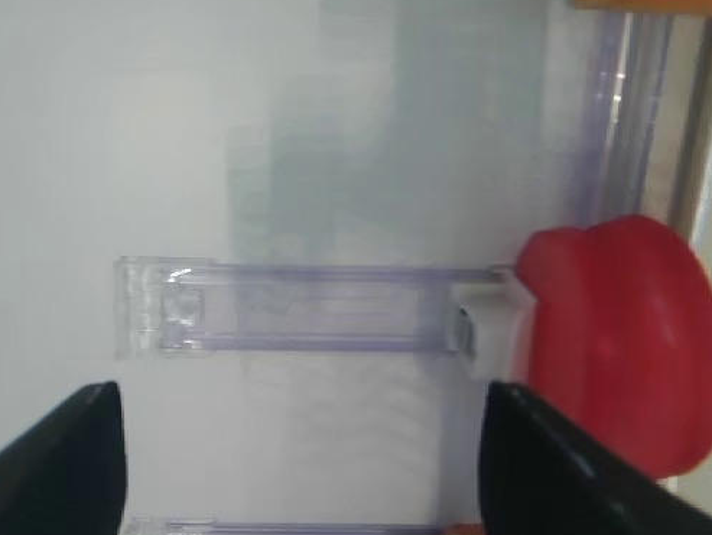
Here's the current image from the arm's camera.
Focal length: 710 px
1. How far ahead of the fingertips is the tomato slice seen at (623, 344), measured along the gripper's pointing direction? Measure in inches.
2.7 in along the approach axis.
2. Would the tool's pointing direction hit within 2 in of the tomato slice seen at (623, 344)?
no
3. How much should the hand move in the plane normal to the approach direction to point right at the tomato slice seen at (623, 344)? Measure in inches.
Go 3.5 in right and 1.0 in down.
